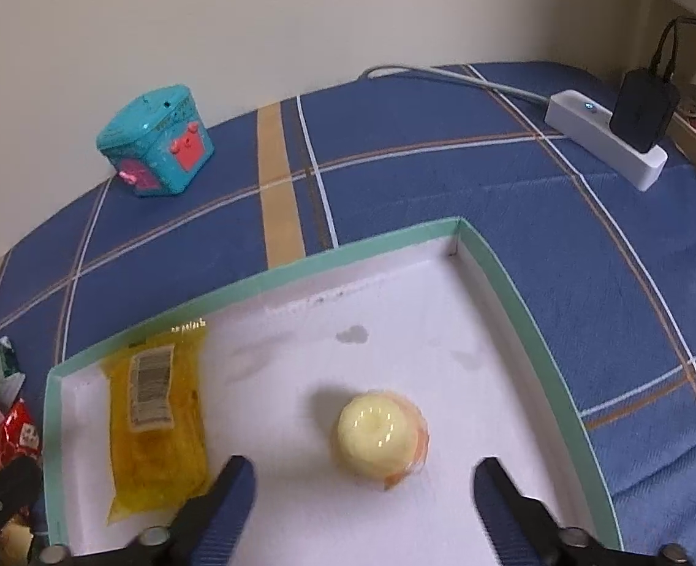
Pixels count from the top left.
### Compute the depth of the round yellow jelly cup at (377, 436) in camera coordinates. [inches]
5.4 in

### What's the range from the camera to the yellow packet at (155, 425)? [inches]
5.7 in

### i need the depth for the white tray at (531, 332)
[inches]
6.3 in

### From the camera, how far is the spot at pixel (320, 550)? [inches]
5.5 in

